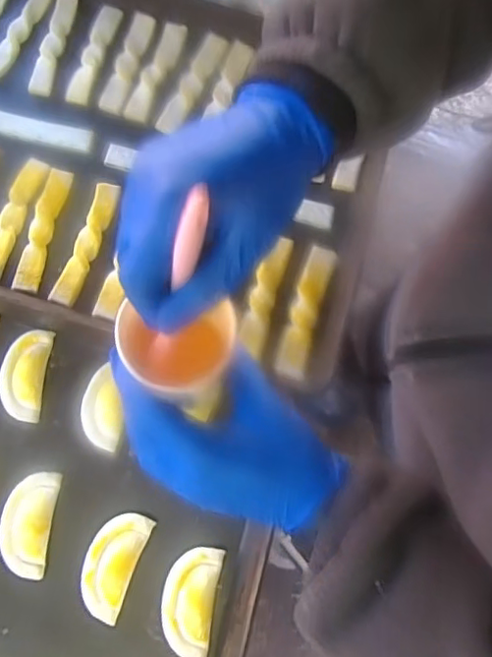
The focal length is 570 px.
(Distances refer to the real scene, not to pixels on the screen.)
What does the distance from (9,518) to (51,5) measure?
0.553 meters

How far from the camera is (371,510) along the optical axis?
342 millimetres

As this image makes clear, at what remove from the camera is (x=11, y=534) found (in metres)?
0.516

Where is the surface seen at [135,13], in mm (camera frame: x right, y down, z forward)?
(-130, -370, 609)

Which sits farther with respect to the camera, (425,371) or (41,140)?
(41,140)

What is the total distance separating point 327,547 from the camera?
0.336 meters

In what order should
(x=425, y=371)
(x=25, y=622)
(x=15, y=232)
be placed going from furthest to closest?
(x=15, y=232) → (x=25, y=622) → (x=425, y=371)

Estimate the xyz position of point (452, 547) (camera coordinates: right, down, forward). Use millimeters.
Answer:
(105, 109, 327)

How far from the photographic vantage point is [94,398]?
0.540 metres

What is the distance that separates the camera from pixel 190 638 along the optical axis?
520 millimetres

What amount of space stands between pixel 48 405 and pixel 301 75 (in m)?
0.405

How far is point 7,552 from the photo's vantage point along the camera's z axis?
1.685ft

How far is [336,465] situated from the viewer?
0.364 m

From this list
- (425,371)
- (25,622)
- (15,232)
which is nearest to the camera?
(425,371)

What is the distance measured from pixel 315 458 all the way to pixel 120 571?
0.841 ft

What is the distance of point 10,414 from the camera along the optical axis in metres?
0.539

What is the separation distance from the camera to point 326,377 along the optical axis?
570mm

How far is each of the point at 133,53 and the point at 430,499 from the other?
1.778 feet

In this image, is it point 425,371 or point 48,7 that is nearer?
point 425,371

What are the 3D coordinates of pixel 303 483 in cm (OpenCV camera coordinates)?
(3.2, 8.7, 35.6)

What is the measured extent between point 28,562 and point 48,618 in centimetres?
4.9

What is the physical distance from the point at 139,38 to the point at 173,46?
0.136 feet
